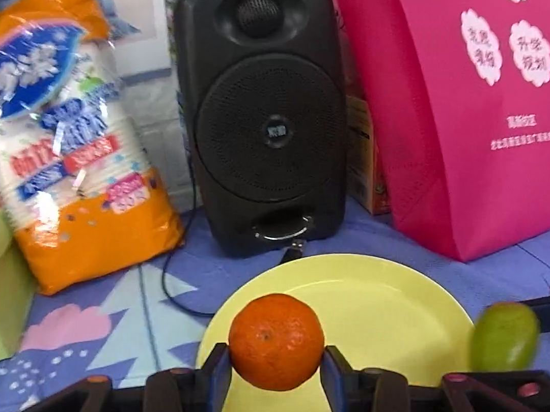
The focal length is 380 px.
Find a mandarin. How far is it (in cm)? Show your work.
Position in the image: (277, 335)
Edge pixels: (262, 388), (289, 295)
Apparent span = sqrt((289 - 262)^2 + (388 - 295)^2) = 97 px
Physical span ≈ 3.8 cm
Depth = focal length * physical span / apparent span = 380 * 3.8 / 97 = 14.9 cm
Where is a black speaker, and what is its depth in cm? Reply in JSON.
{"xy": [257, 41], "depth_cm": 23.9}
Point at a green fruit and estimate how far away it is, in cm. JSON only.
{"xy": [506, 330], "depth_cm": 15.0}
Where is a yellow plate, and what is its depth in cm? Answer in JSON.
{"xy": [387, 317], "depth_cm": 26.9}
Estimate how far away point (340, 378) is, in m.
0.113
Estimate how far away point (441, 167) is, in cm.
24.9
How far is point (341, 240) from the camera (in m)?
0.343
